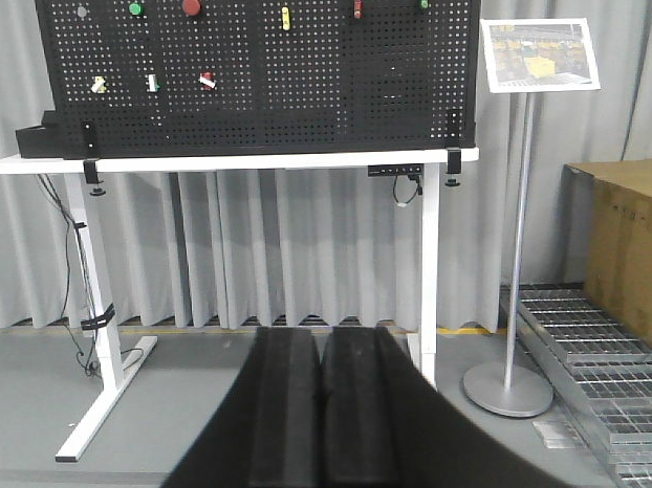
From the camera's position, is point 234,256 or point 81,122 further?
point 234,256

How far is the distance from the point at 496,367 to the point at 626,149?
100.7cm

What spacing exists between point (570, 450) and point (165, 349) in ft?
4.731

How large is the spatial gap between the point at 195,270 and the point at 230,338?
31.1 cm

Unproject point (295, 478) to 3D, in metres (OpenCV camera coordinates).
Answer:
(-0.004, 0.031, 0.071)

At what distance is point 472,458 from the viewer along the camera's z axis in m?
0.072

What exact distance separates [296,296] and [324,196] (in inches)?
17.31

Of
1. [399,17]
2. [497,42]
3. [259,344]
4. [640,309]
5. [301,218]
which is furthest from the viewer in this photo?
[301,218]

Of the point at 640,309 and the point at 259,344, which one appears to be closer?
the point at 259,344

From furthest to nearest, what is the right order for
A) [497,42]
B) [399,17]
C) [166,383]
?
[166,383]
[497,42]
[399,17]

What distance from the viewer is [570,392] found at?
61.01 inches

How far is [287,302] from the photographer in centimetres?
210.9

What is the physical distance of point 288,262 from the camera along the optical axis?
80.75 inches

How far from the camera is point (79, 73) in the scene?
3.952ft

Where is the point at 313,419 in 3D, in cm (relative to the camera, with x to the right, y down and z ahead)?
(-0.2, 2.8, 8.4)

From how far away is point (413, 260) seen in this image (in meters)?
2.031

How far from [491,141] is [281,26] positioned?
0.982 metres

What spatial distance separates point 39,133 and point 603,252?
5.771 ft

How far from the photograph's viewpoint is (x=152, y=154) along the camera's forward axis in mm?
1263

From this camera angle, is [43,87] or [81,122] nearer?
[81,122]

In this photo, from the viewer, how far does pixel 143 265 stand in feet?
6.926

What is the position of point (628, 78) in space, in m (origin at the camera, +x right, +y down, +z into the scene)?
(1.132, -0.624, 1.950)

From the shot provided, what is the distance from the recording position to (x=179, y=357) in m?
1.996
